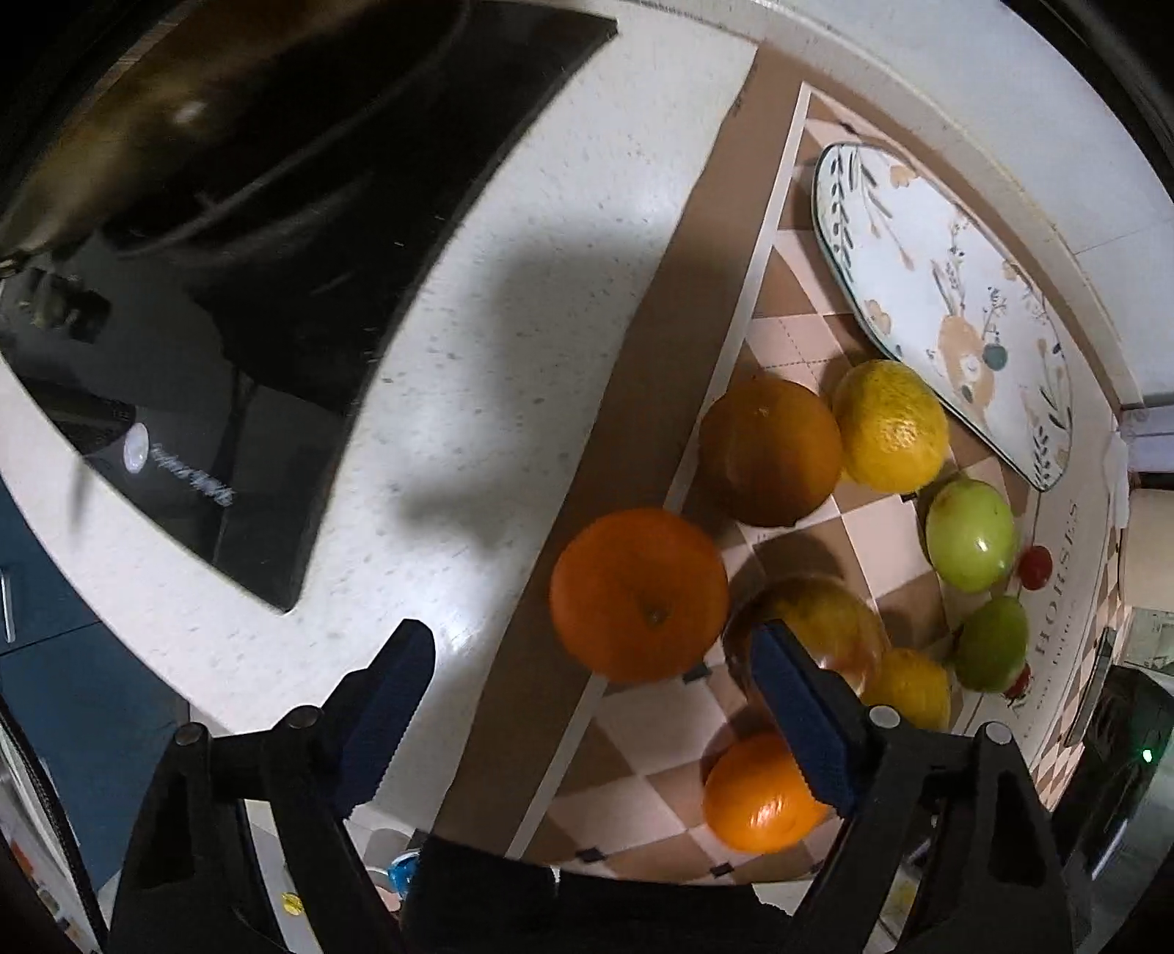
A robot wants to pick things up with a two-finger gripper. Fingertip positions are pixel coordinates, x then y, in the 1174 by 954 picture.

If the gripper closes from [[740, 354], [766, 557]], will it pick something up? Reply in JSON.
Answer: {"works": true}

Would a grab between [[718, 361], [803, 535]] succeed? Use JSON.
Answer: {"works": true}

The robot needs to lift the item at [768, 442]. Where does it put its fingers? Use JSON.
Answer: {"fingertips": [[734, 361], [772, 550]]}

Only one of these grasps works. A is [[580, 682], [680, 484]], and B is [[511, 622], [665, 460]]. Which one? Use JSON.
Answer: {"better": "A", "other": "slips"}

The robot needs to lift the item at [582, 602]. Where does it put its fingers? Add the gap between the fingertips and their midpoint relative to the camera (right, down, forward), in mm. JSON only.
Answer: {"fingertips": [[550, 660], [709, 509]], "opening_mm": 84, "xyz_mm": [15, 33, 165]}

